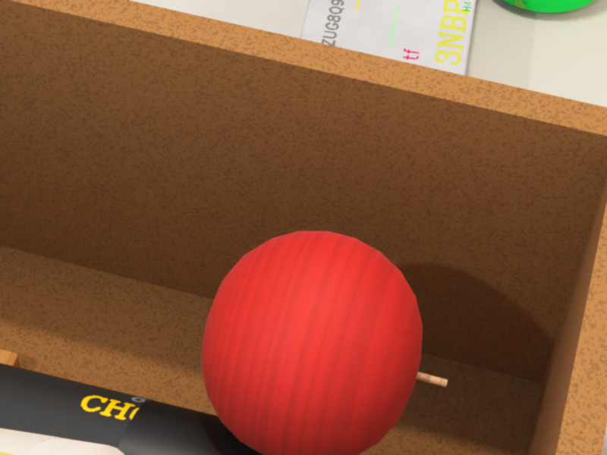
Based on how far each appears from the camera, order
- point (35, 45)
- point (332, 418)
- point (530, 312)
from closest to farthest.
point (332, 418) → point (35, 45) → point (530, 312)

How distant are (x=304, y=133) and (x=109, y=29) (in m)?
0.080

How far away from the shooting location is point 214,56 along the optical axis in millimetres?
501

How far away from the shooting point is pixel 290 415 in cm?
43.8

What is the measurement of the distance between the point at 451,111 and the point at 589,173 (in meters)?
0.054

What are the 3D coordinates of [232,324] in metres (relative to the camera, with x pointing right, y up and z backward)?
(-0.022, -0.030, -0.444)

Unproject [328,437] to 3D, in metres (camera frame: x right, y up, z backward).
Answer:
(0.008, -0.066, -0.443)

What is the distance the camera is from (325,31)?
635 millimetres

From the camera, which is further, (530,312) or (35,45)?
(530,312)

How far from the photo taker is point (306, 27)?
2.085 feet

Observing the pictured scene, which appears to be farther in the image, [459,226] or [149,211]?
[149,211]

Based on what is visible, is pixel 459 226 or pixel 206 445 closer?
pixel 206 445

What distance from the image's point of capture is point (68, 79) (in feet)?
1.757

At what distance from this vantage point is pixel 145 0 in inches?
29.34

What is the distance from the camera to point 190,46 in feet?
1.643

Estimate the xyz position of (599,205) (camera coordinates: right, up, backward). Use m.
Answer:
(0.104, 0.008, -0.496)

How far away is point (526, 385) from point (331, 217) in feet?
0.406

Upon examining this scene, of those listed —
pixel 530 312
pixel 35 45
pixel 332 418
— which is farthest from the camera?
pixel 530 312

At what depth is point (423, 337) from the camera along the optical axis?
0.609 m

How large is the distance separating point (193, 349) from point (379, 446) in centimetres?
9.2

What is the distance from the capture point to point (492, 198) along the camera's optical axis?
52.1 centimetres

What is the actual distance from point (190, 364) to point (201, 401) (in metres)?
0.019

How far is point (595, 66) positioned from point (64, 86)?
0.304 meters
